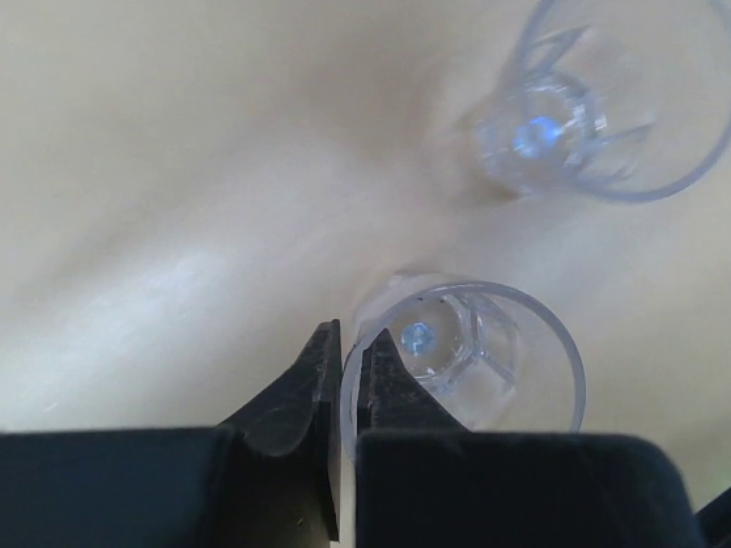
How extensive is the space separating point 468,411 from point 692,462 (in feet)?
0.335

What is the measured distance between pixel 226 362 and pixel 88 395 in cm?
5.3

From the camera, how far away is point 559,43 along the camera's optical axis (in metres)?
0.198

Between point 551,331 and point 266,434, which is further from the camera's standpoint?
point 551,331

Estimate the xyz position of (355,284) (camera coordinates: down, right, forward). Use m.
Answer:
(0.004, -0.004, 0.198)

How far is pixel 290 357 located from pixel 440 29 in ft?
0.453

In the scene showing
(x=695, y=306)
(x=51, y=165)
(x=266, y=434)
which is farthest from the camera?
(x=695, y=306)

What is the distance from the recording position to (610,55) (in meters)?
0.200

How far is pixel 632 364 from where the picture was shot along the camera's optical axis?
0.209 meters

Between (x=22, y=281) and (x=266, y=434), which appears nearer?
(x=266, y=434)

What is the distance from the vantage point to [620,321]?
8.16 inches

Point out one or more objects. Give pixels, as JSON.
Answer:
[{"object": "sixth glass", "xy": [608, 76]}]

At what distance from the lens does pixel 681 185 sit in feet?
0.675

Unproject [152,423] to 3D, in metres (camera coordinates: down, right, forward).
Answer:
(0.057, -0.082, 0.196)

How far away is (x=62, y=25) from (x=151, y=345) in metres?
0.120

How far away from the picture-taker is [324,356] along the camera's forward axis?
0.376ft

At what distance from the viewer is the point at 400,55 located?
0.194 m

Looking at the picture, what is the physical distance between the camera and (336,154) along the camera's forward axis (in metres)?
0.195
